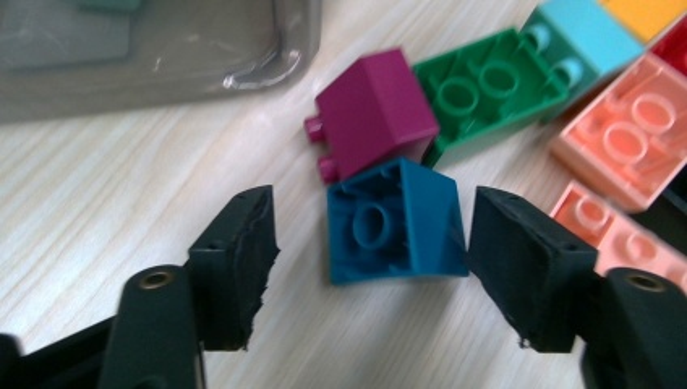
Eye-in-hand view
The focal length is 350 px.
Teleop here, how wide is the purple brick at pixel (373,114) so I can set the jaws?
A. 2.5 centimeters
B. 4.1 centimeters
B.
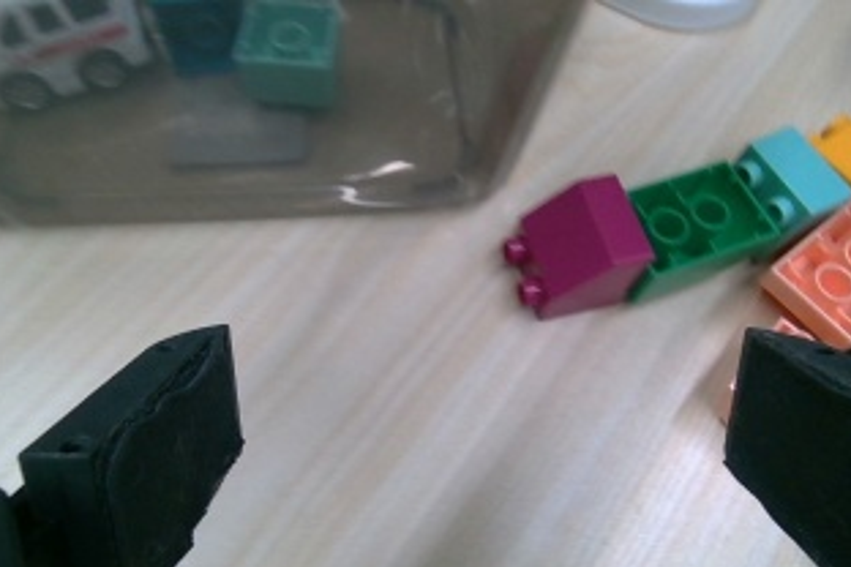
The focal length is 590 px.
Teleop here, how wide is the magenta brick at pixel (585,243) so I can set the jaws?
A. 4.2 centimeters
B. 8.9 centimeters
A.
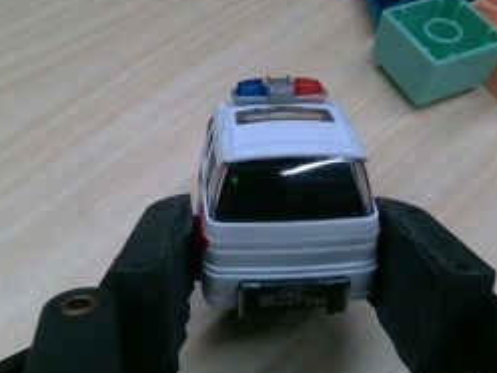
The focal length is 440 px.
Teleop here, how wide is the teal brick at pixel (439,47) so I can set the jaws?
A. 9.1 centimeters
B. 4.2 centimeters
B.
